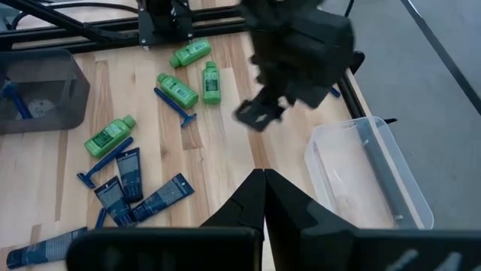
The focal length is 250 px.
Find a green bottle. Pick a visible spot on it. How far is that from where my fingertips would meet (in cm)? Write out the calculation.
Where the fingertips would meet: at (264, 177), depth ≈ 10.9 cm
Green bottle: at (102, 142), depth ≈ 45.4 cm
Forward = object depth − fingertip depth = 45.4 − 10.9 = 34.5 cm
Right of the fingertips ≈ -26.9 cm
Down from the fingertips ≈ -0.6 cm
Distance = √(forward² + right² + down²) = √(34.5² + (-26.9)² + (-0.6)²) = 43.8 cm
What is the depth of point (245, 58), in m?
0.583
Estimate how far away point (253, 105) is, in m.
0.370
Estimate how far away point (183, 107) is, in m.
0.513
